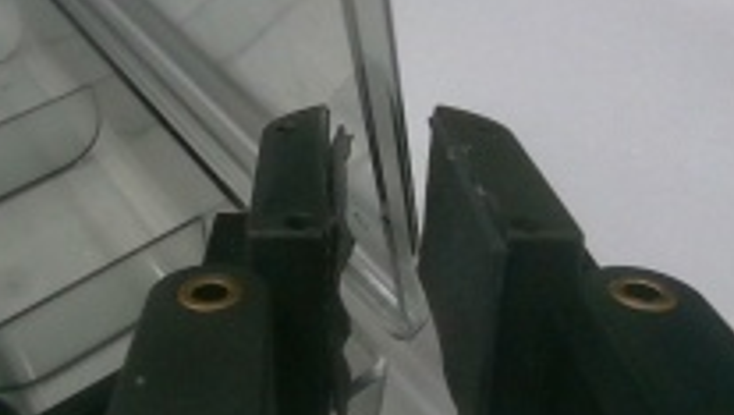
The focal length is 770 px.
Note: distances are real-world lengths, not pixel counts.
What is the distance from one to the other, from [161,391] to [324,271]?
22 mm

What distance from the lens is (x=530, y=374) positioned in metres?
0.080

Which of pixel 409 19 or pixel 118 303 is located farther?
pixel 409 19

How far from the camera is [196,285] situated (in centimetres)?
7.3

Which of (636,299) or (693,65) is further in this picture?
(693,65)

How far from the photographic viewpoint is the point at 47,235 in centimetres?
20.1

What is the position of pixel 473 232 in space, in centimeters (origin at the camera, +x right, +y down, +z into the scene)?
(1.1, 0.2, 8.2)

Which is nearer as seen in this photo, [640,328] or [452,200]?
[640,328]

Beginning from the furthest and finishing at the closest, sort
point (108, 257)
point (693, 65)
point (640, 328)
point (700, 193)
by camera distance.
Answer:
point (693, 65)
point (700, 193)
point (108, 257)
point (640, 328)

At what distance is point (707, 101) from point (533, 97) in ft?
0.175

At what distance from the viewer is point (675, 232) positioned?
210 millimetres

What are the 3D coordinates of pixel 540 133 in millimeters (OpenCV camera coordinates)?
(51, -23, 233)

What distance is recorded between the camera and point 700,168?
0.226 metres

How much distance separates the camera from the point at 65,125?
227 millimetres

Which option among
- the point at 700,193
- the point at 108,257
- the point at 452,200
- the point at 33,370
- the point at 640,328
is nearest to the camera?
the point at 640,328

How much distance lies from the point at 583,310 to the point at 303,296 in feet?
0.086

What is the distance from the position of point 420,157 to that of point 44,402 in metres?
0.119

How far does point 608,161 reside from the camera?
0.226 meters

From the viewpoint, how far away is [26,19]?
0.835 feet

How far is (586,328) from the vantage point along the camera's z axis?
0.234 ft

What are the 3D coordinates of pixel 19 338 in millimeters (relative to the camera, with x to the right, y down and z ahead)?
(-76, 29, 166)

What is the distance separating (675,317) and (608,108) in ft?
0.598
